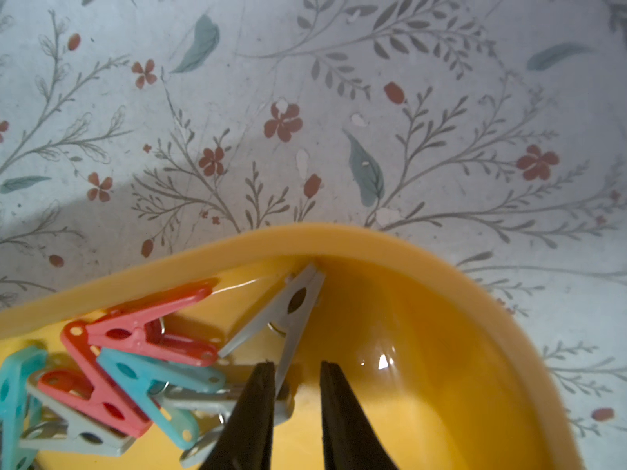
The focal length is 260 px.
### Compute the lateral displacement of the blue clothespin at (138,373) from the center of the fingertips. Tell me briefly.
Around 7 cm left.

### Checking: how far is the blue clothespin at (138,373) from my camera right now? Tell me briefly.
Somewhere near 11 cm.

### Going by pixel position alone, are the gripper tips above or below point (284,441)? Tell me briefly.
In the frame, the gripper tips are above point (284,441).

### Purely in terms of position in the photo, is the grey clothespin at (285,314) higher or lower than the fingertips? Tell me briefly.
In the photo, the grey clothespin at (285,314) appears higher than the fingertips.

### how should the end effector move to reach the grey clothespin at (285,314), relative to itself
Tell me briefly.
It's 1 cm left, 1 cm up and 2 cm forward.

